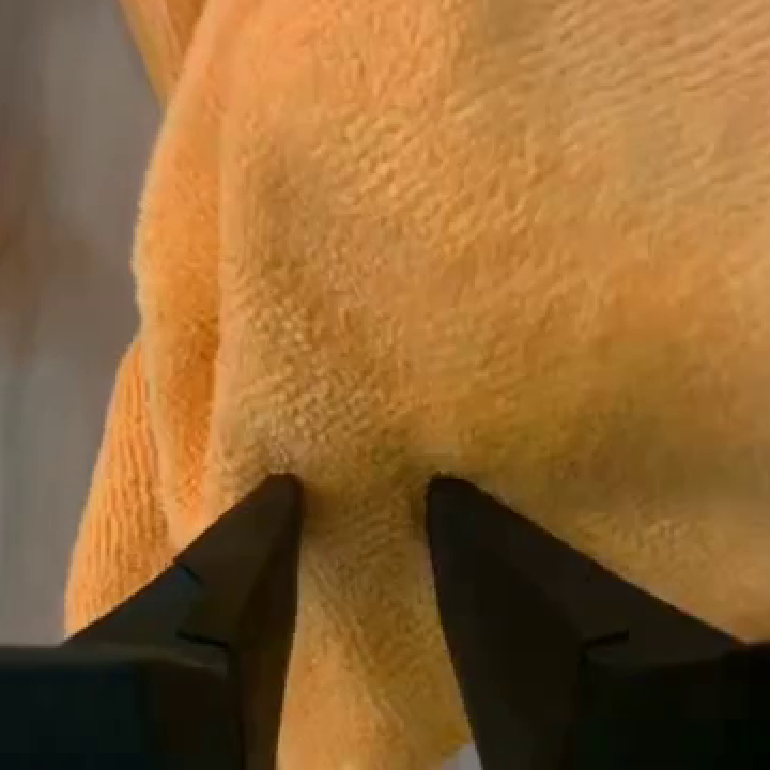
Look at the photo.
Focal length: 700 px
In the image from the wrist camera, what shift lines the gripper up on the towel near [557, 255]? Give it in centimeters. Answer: right by 2.5 and up by 4.0
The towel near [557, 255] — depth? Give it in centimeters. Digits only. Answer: 9.9
